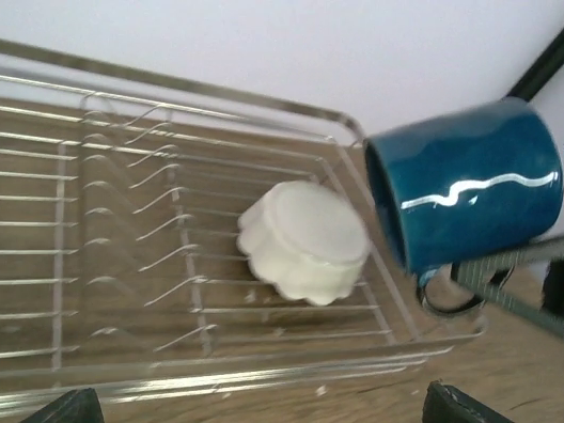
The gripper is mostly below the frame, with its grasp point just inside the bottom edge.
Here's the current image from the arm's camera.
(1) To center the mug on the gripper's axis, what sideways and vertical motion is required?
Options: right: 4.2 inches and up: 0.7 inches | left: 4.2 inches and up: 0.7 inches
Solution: right: 4.2 inches and up: 0.7 inches
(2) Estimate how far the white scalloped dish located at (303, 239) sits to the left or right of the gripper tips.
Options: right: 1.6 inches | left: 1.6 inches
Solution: right: 1.6 inches
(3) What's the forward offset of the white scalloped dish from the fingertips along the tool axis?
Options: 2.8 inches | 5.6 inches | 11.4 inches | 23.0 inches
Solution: 11.4 inches
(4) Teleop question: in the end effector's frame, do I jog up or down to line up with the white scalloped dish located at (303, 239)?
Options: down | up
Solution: down
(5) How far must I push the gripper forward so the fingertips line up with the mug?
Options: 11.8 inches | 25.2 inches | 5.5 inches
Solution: 5.5 inches
